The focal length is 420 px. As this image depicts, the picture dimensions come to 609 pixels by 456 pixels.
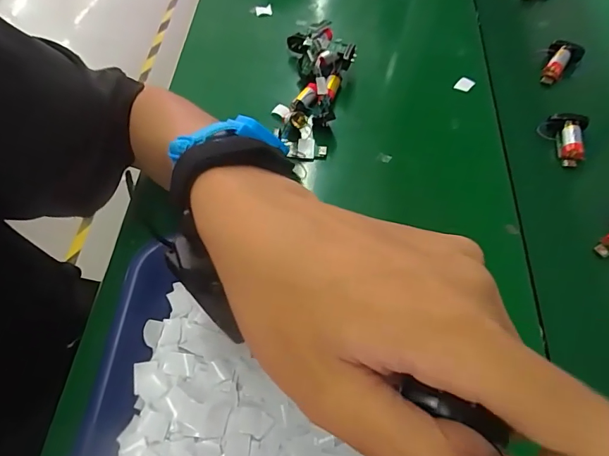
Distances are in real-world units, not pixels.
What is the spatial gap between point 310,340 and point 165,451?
19.6 centimetres

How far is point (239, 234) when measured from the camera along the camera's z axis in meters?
0.145

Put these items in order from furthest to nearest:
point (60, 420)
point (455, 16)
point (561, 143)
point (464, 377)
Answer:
point (455, 16), point (561, 143), point (60, 420), point (464, 377)

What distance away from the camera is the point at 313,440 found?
26.2 cm

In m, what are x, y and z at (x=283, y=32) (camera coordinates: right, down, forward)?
(-0.026, -0.237, 0.506)

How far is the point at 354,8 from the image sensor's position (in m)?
0.536

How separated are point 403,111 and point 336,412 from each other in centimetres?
38.4

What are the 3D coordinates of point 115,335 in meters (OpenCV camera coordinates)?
(-0.130, 0.074, 0.285)

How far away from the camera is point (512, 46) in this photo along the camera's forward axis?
0.771 m

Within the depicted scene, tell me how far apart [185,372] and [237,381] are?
0.121ft

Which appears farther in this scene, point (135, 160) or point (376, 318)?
point (135, 160)

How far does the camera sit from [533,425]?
9.8 cm

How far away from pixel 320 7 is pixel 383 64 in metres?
0.123

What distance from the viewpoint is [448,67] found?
1.505ft

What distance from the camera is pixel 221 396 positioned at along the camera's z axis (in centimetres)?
27.9

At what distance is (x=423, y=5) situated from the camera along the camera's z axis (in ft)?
1.708

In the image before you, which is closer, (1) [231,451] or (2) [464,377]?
(2) [464,377]

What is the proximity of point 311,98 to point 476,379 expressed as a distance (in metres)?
0.355

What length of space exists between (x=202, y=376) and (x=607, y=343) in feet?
2.392

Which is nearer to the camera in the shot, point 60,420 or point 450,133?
point 60,420

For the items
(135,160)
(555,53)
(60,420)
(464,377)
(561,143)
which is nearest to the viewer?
(464,377)

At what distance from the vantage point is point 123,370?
0.919ft

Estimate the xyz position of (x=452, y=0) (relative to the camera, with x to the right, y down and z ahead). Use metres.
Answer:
(0.180, -0.276, 0.512)
